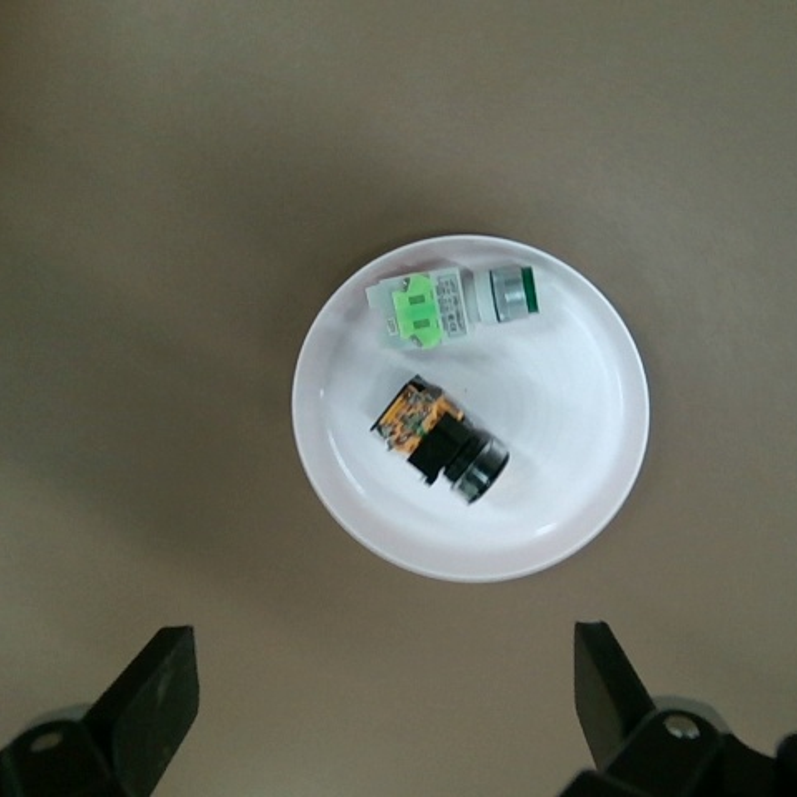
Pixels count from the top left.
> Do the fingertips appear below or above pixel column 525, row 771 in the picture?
Above.
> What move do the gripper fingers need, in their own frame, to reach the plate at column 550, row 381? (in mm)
Right 76 mm, up 50 mm, forward 176 mm.
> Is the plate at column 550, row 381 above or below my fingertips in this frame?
Above.
